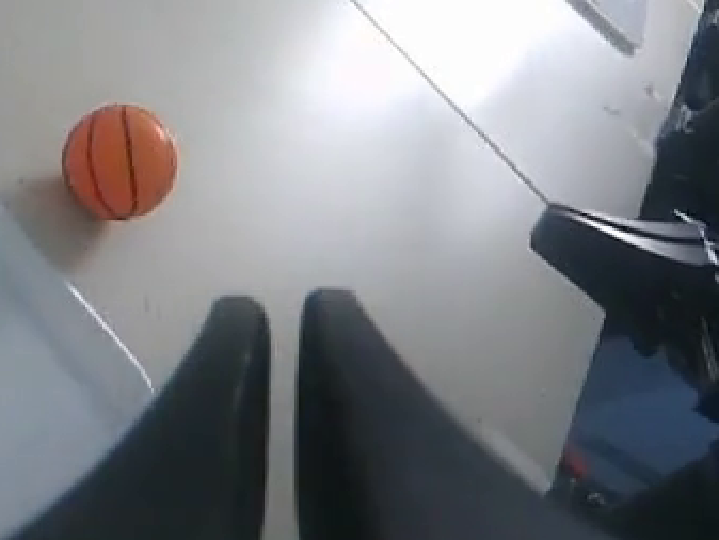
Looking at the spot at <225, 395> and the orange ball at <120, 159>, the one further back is the orange ball at <120, 159>.
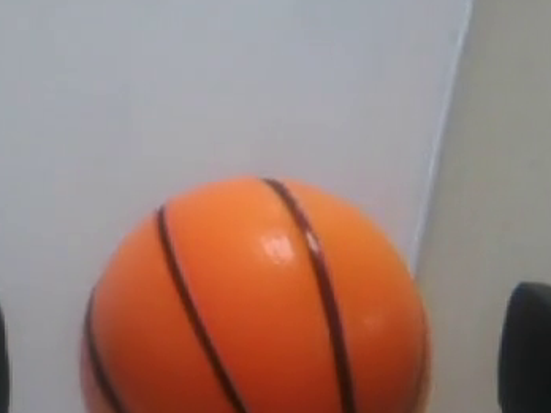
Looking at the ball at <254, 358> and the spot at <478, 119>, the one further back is the spot at <478, 119>.
